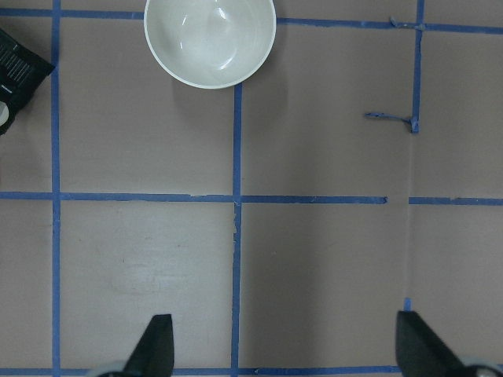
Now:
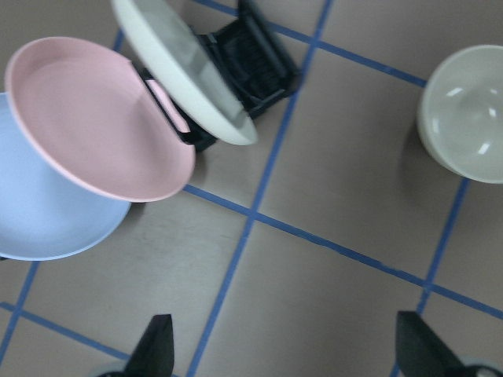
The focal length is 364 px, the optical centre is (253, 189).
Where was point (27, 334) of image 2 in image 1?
out of view
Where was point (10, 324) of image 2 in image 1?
out of view
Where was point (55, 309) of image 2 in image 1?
out of view
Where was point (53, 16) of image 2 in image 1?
out of view
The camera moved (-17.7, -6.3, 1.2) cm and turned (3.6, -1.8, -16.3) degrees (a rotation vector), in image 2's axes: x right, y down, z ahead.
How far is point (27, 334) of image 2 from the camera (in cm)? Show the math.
Match in image 1: out of view, so can't triangulate
Depth: about 47.4 cm
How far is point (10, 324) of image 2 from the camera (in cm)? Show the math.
Match in image 1: out of view, so can't triangulate
Depth: about 47.4 cm
